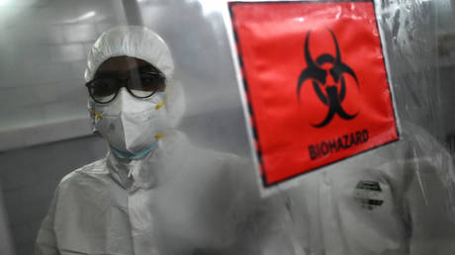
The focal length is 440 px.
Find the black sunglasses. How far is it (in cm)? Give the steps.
Position in the image: (131, 84)
Edge pixels: (88, 91), (165, 81)
Apparent span = √((165 − 88)² + (91 − 81)²) = 78 px
Actual span ≈ 13.9 cm
Distance from the camera = focal length × actual span ÷ apparent span = 440 × 13.9 ÷ 78 = 78.4 cm
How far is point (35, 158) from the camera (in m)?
0.77
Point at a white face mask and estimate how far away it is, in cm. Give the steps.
Position in the image: (132, 123)
Edge pixels: (95, 126), (166, 120)
Apparent span = √((166 − 95)² + (126 − 120)²) = 71 px
Actual span ≈ 12.8 cm
Distance from the camera = focal length × actual span ÷ apparent span = 440 × 12.8 ÷ 71 = 79.3 cm
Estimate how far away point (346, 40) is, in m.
0.89
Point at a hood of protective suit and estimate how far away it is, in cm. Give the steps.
Position in the image: (142, 51)
Edge pixels: (101, 35), (184, 101)
Apparent span = √((184 − 101)² + (101 − 35)²) = 106 px
Actual span ≈ 18.5 cm
Distance from the camera = focal length × actual span ÷ apparent span = 440 × 18.5 ÷ 106 = 76.8 cm
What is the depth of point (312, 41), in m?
0.84
